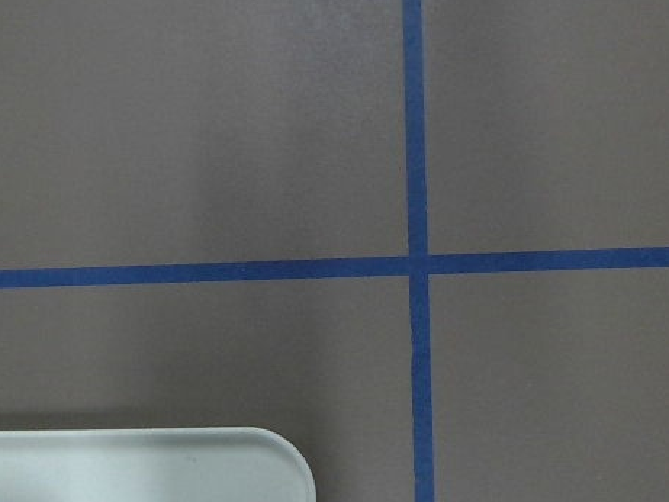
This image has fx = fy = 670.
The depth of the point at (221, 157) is 0.37 m.
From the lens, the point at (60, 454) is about 0.35 m away.
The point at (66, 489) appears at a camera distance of 0.35 m.
